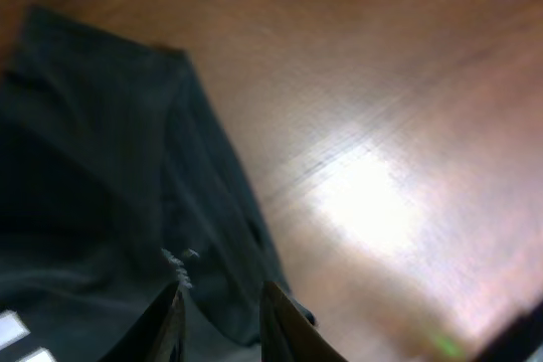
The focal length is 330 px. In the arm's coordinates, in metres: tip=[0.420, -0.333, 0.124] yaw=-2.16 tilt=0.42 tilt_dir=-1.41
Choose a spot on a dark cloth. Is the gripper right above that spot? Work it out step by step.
Dark cloth: at (84, 176)
Going straight down, the gripper lands at: (165, 202)
Error right in the picture ≈ -0.047 m
Error up in the picture ≈ 0.019 m
Picture right, in the arm's axes = (cos(yaw), sin(yaw)) = (cos(-2.16), sin(-2.16)) = (-0.556, -0.831)
Picture up, in the arm's axes = (-sin(yaw), cos(yaw)) = (0.831, -0.556)
Move = error right * picture right + error up * picture up = -0.047 * (-0.556, -0.831) + 0.019 * (0.831, -0.556) = (0.042, 0.028) m
Goal = tip + move = (0.420, -0.333) + (0.042, 0.028) = (0.462, -0.305) m
Length of the move = sqrt(0.042^2 + 0.028^2) = 0.050 m
Lined up (within 0.02 m)? 0.050 >= 0.02, so no
